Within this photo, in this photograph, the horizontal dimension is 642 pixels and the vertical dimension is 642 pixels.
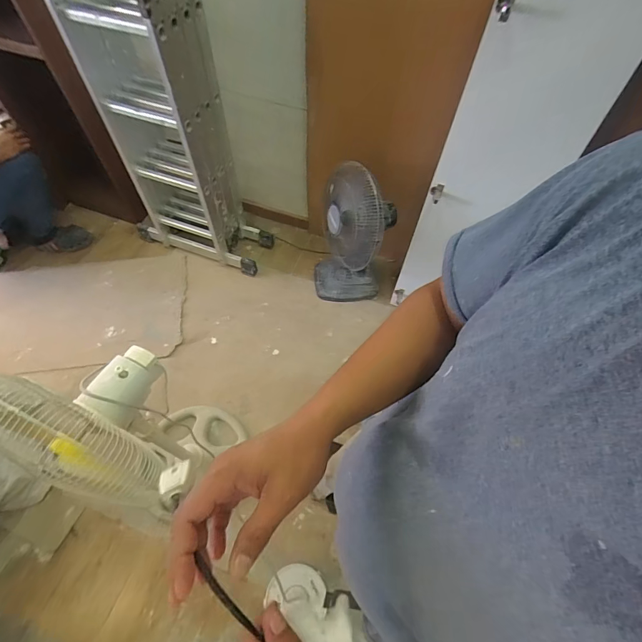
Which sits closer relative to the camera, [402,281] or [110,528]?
[110,528]

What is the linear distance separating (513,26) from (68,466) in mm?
1371

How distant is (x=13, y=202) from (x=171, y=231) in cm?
71.4

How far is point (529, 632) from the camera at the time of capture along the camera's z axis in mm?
198

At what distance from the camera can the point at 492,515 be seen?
24.3 centimetres

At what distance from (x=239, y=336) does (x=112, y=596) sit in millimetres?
1024

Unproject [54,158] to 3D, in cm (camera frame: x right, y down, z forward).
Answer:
(-126.0, -76.5, 174.8)

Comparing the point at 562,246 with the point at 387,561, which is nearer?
the point at 562,246

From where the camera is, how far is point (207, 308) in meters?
1.729

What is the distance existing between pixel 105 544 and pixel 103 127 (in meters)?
1.490

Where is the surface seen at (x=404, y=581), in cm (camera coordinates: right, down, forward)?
(6.7, 20.8, 29.6)

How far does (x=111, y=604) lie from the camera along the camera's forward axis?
126.5cm

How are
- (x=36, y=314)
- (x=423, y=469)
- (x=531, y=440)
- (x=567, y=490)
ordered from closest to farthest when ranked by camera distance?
(x=567, y=490)
(x=531, y=440)
(x=423, y=469)
(x=36, y=314)

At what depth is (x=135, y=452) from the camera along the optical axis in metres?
0.690

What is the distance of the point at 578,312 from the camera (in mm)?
215

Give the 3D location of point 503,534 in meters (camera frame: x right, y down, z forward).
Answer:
(0.114, 0.134, 0.232)

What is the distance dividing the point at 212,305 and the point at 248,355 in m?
0.315

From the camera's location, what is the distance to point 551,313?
0.228 meters

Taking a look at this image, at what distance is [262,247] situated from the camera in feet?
6.377

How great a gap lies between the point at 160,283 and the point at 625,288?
1.877 metres

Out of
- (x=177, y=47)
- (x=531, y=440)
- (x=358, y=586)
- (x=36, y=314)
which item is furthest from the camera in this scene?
(x=36, y=314)

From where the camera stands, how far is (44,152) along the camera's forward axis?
175.2 centimetres

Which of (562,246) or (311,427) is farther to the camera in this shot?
(311,427)
